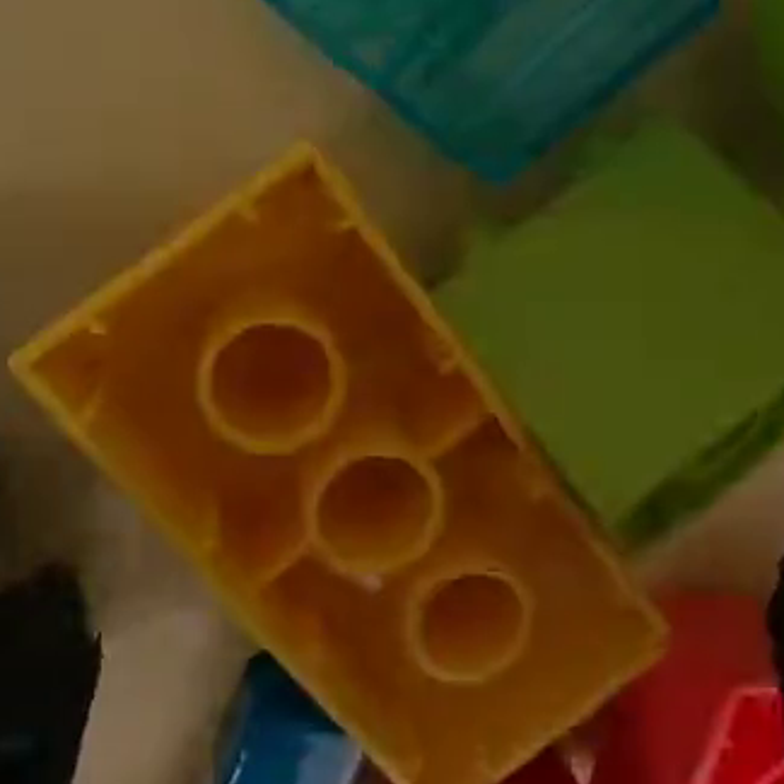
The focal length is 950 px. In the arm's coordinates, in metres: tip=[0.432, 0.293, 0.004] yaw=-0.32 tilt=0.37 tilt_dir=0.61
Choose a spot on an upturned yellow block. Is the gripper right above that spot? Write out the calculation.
Upturned yellow block: at (326, 515)
Going straight down, the gripper lands at: (434, 609)
Gap right in the image ≈ -0.011 m
Gap up in the image ≈ 0.011 m
Image right, in the arm's axes = (cos(yaw), sin(yaw)) = (cos(-0.32), sin(-0.32)) = (0.949, -0.315)
Image up, in the arm's axes = (-sin(yaw), cos(yaw)) = (0.315, 0.949)
Move = gap right × image right + gap up × image up = -0.011 × (0.949, -0.315) + 0.011 × (0.315, 0.949) = (-0.007, 0.014) m
Goal = tip + move = (0.432, 0.293) + (-0.007, 0.014) = (0.425, 0.307) m
Distance to move = √((-0.007)² + 0.014²) = 0.016 m
Lined up (within 0.02 m)? 0.016 < 0.02, so yes
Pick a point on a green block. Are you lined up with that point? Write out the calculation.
Green block: at (664, 324)
Going straight down, the gripper lands at: (434, 609)
Gap right in the image ≈ 0.022 m
Gap up in the image ≈ 0.029 m
Image right, in the arm's axes = (cos(yaw), sin(yaw)) = (cos(-0.32), sin(-0.32)) = (0.949, -0.315)
Image up, in the arm's axes = (-sin(yaw), cos(yaw)) = (0.315, 0.949)
Move = gap right × image right + gap up × image up = 0.022 × (0.949, -0.315) + 0.029 × (0.315, 0.949) = (0.030, 0.021) m
Goal = tip + move = (0.432, 0.293) + (0.030, 0.021) = (0.462, 0.314) m
Distance to move = √(0.030² + 0.021²) = 0.037 m
Lined up (within 0.02 m)? 0.037 ≥ 0.02, so no
